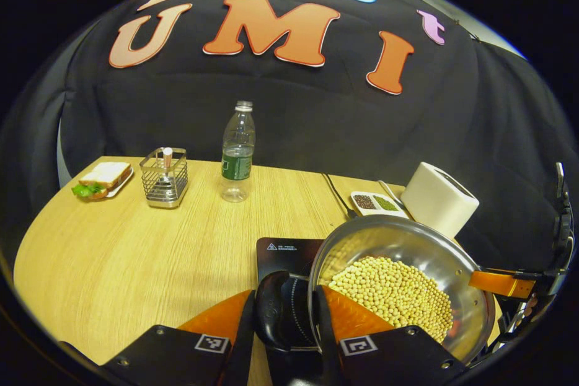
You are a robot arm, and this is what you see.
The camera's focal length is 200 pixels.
the bottle at (x=239, y=131) width across (cm) = 5.9
viewer distance to the bottle at (x=239, y=131) (cm) = 34.6
